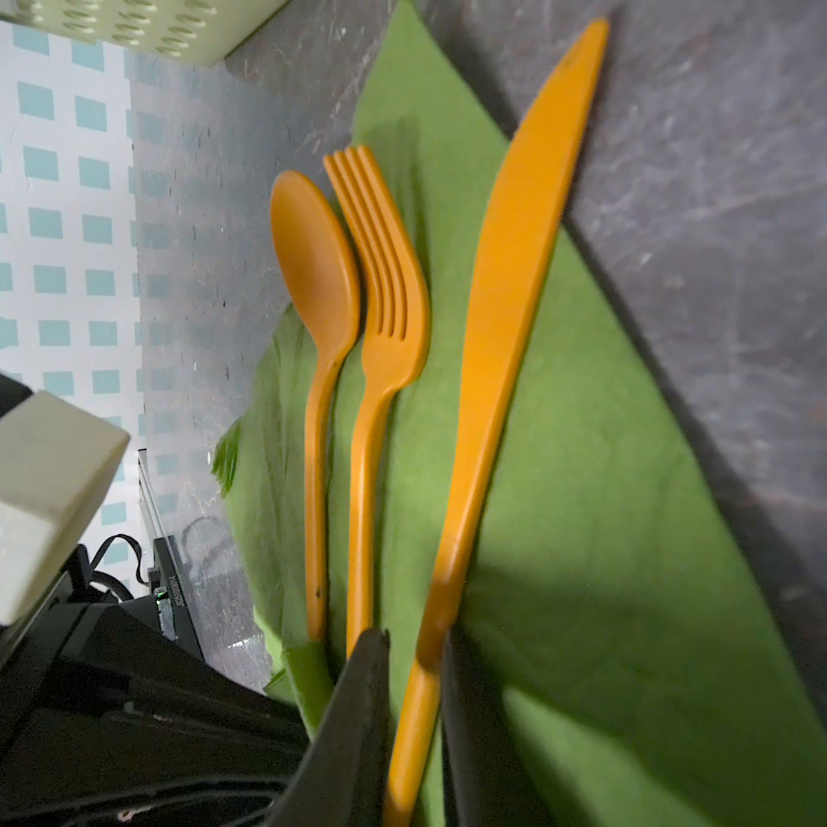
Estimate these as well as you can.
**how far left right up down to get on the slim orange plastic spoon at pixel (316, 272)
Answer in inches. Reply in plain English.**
Translate 1.0 inches left and 2.3 inches up.

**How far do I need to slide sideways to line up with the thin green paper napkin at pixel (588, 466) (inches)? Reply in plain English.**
About 1.1 inches right.

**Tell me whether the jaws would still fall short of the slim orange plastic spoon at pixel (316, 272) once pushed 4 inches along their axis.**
no

